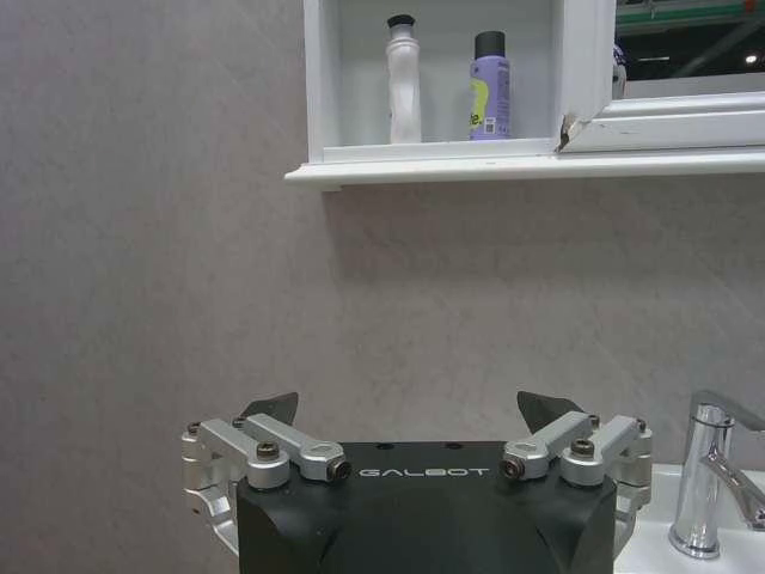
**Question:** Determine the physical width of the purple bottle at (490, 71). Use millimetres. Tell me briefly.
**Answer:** I'd say 40 mm.

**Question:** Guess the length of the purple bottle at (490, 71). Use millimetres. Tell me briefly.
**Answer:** About 115 mm.

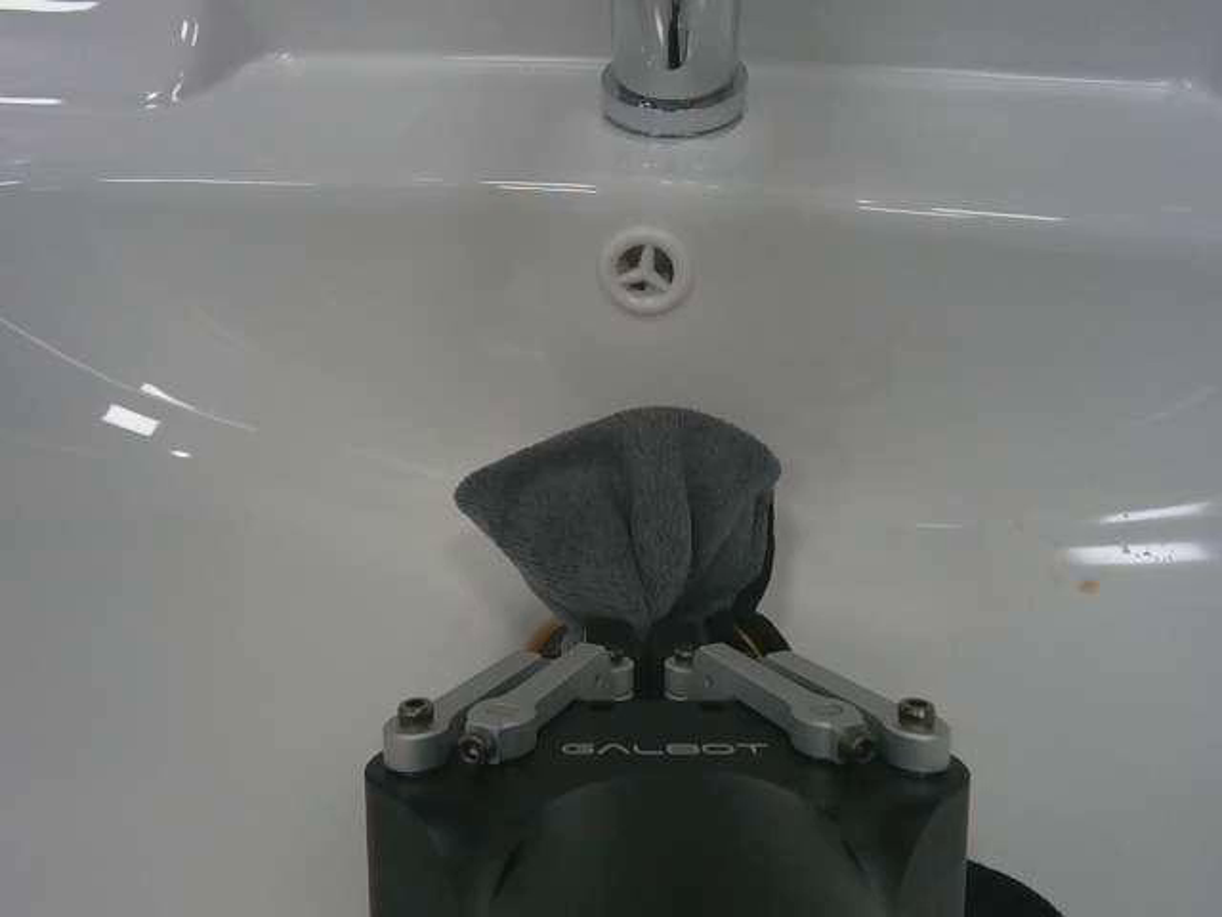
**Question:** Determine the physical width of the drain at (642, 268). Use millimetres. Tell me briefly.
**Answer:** I'd say 26 mm.

